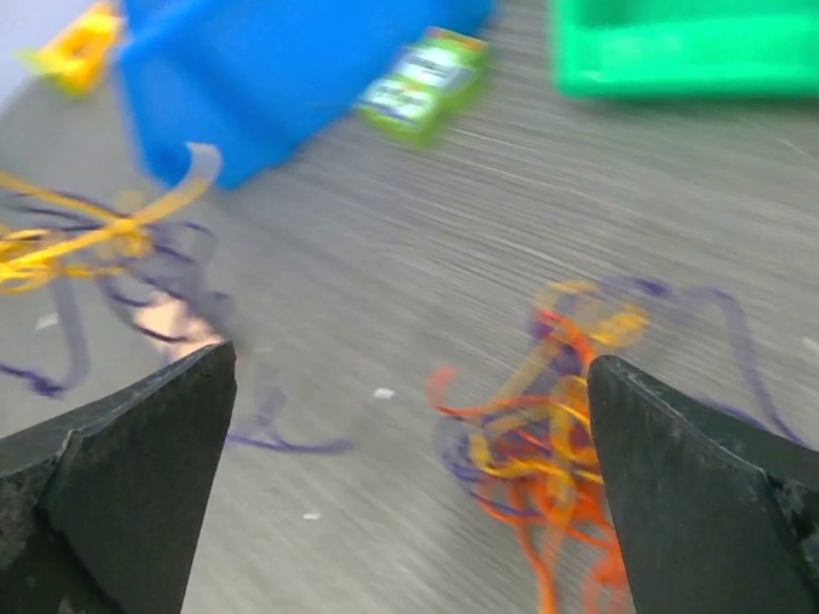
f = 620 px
1. State whether the blue bin @ x=264, y=42 appears to the right or left of the fingertips in the image.
left
2. Can you tell me whether moving the gripper 100 mm forward would leave its fingertips short of the blue bin @ x=264, y=42?
yes
